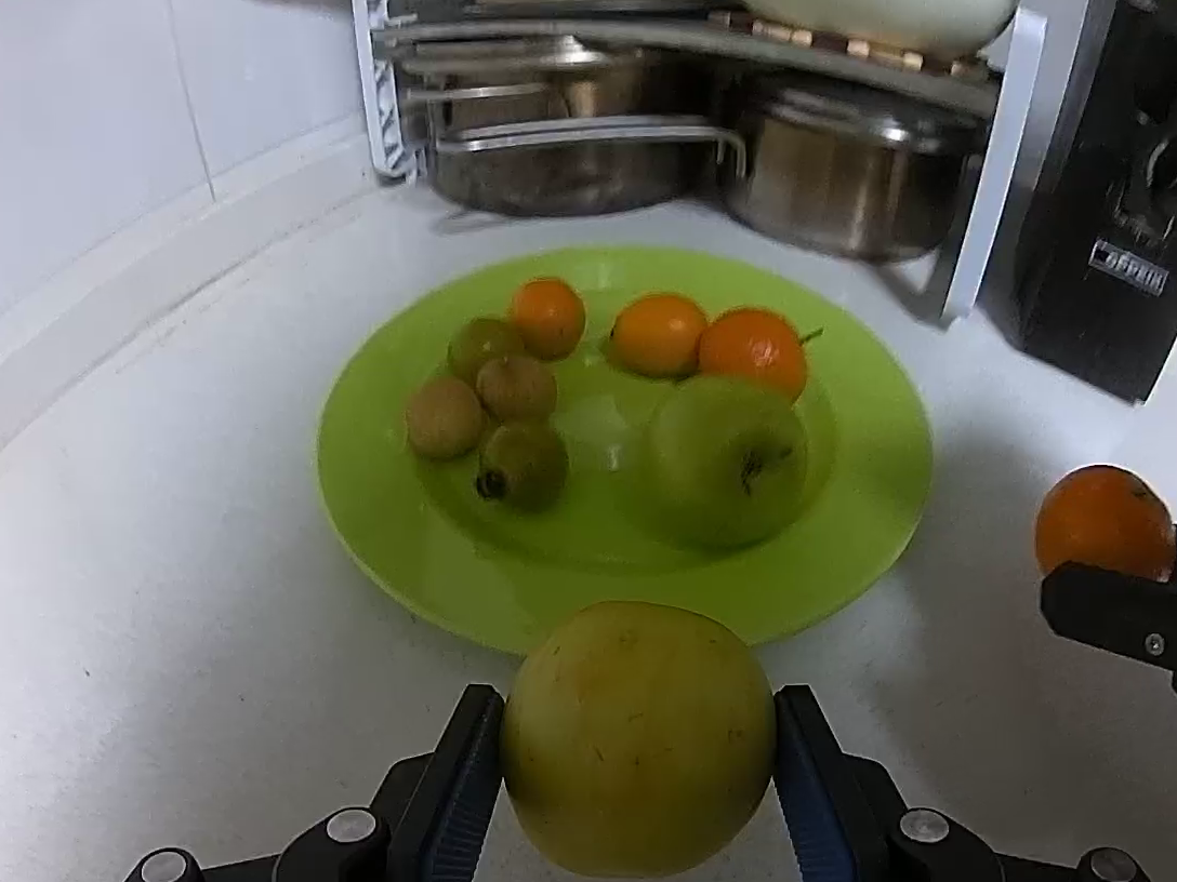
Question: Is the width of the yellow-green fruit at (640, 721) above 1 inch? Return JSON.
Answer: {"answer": true}

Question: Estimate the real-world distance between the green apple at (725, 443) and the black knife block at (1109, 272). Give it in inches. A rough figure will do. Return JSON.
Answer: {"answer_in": 10}

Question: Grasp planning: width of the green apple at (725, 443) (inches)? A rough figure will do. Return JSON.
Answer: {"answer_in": 2}

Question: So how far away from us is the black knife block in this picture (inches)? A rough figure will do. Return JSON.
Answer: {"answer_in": 10}

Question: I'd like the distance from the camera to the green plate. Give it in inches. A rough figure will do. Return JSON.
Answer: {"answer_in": 7}

